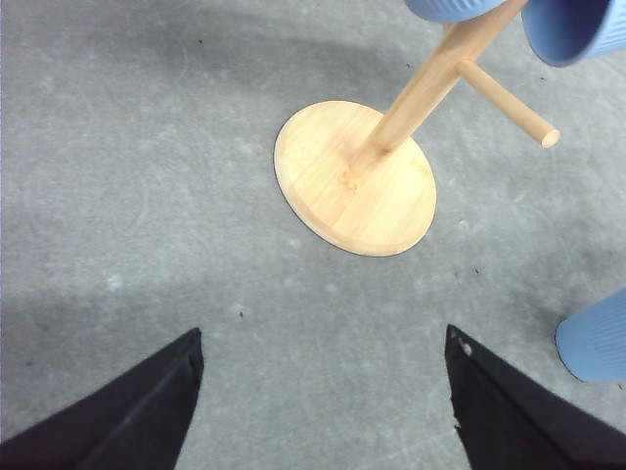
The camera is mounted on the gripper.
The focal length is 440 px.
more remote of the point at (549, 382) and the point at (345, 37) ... the point at (345, 37)
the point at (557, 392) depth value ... 37 centimeters
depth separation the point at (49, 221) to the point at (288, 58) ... 15 centimeters
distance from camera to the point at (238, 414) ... 27 centimeters
